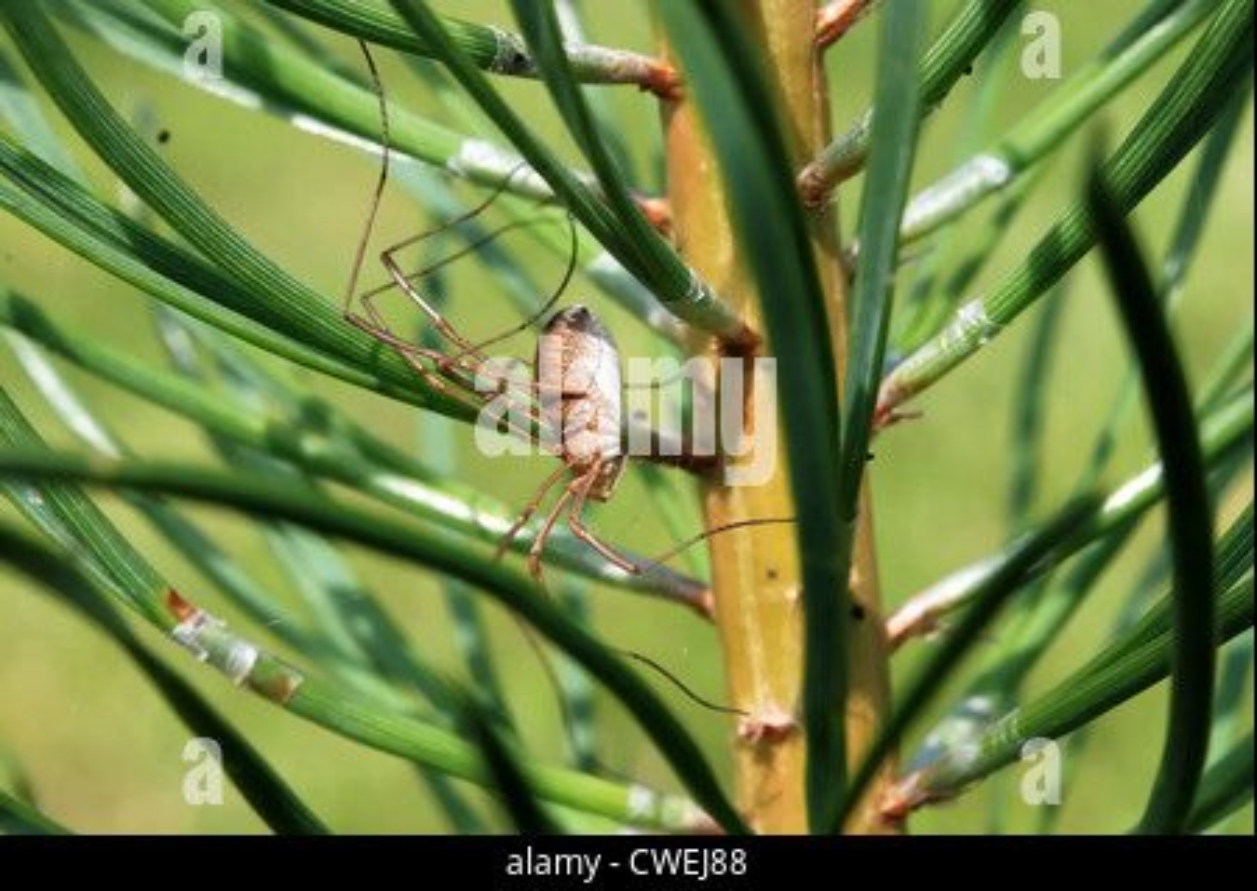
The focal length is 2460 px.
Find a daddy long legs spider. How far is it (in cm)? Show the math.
Pixel: (551, 381)
Edges: (367, 51), (669, 554)
Apparent span = √((669 - 367)² + (554 - 51)²) = 587 px
Actual span ≈ 2.2 cm
Distance = focal length · actual span / apparent span = 2460 · 2.2 / 587 = 9.2 cm
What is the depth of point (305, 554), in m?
0.113
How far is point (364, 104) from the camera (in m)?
0.094
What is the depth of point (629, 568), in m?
0.096
